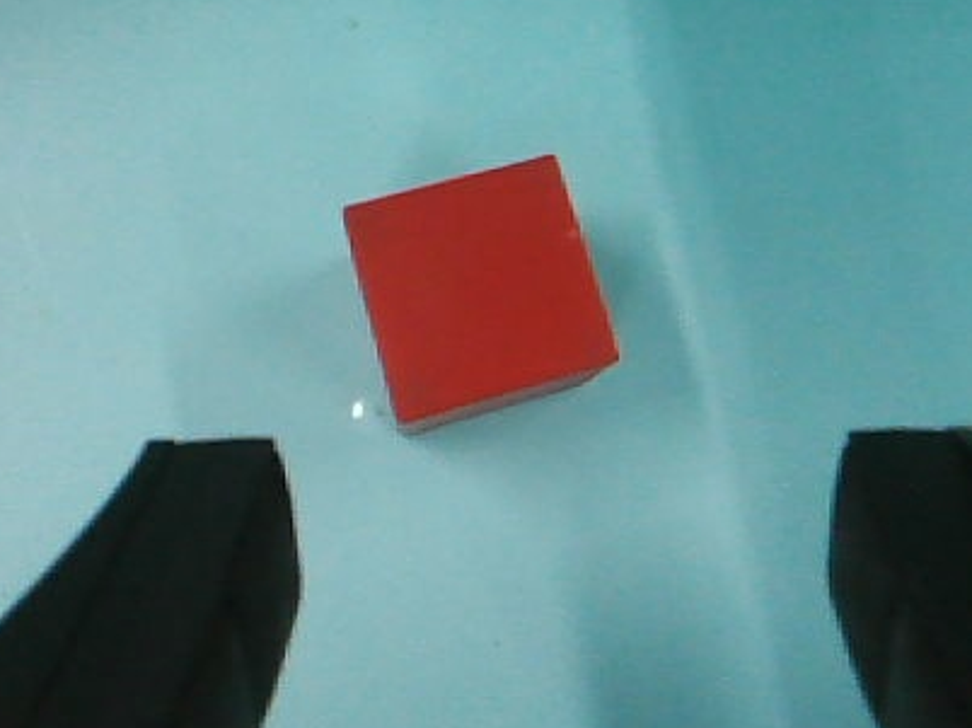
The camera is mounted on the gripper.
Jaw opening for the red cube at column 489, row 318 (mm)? I'd say 36mm.
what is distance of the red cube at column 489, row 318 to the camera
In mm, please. I'd estimate 188mm.
